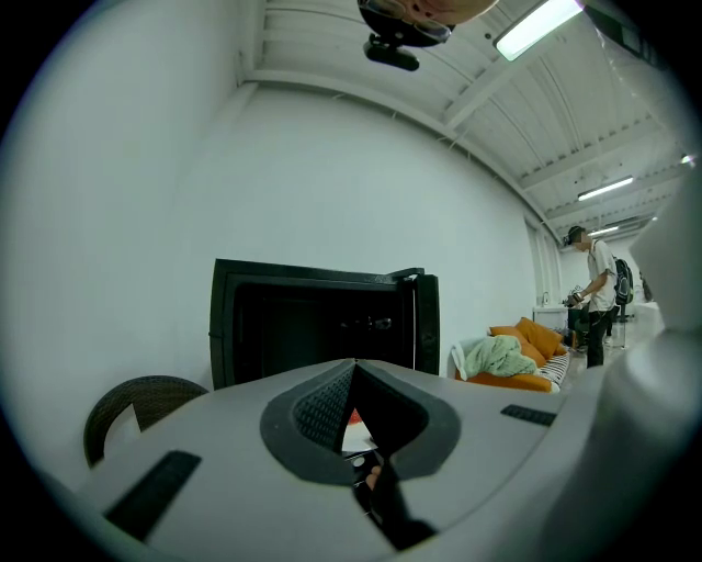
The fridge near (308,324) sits 21.4 in from the camera.
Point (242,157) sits 28.5 in from the camera.
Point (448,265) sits 45.1 in from the camera.
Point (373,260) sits 36.4 in from the camera.
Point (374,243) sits 37.0 in from the camera.
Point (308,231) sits 32.1 in from the camera.
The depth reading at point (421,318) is 12.3 in.
